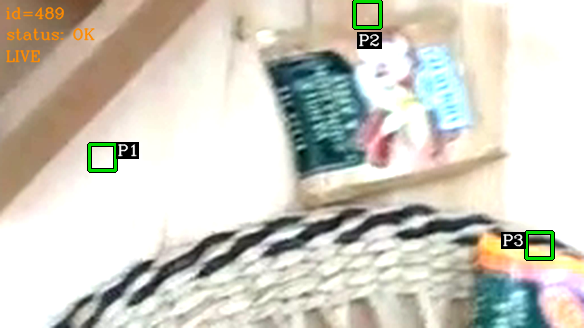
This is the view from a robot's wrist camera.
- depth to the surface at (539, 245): 10 inches
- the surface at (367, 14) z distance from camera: 11 inches
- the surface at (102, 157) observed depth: 9 inches
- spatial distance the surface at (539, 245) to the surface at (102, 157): 6 inches
